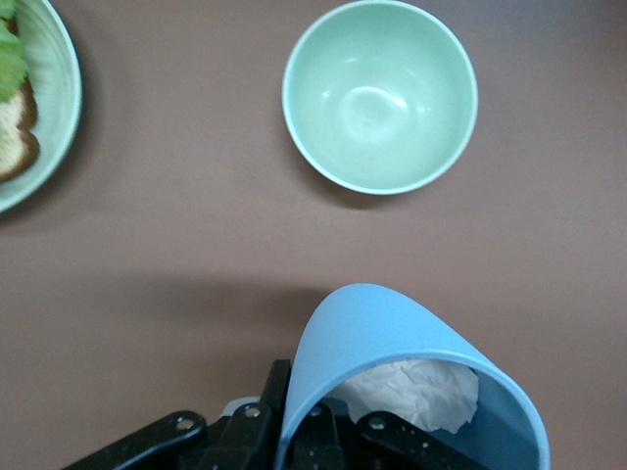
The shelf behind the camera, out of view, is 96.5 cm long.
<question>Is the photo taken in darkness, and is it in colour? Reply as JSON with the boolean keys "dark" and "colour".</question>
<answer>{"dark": false, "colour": true}</answer>
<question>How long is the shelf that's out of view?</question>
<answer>96.5 cm</answer>
<question>Please estimate how far pixel (422,180) lies from the cup located at (377,325).</question>
<answer>155 mm</answer>
<question>Pixel (244,157) and the cup located at (377,325): which is further from the camera?</question>
<answer>Pixel (244,157)</answer>
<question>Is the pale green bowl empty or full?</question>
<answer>Empty</answer>
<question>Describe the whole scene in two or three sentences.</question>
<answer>A black gripper holds a light blue cup with crumpled white material inside, above a plain brownish surface. A pale green bowl sits near the top, and part of a plate with bread and something leafy green shows at the left edge.</answer>
